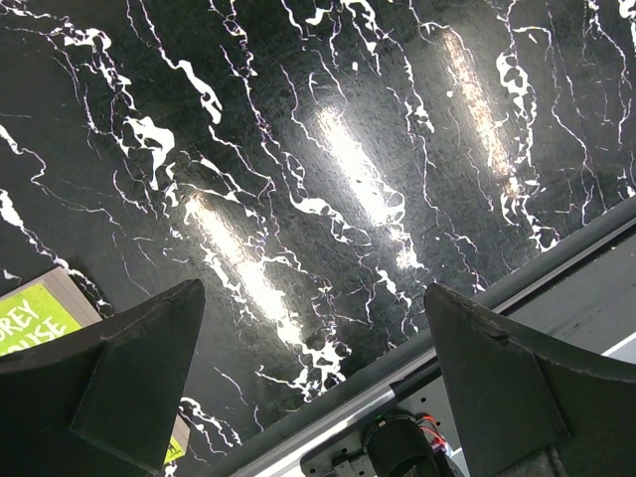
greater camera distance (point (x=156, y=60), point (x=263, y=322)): point (x=263, y=322)
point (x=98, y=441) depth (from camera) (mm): 77
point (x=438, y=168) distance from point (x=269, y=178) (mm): 156
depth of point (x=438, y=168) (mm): 359
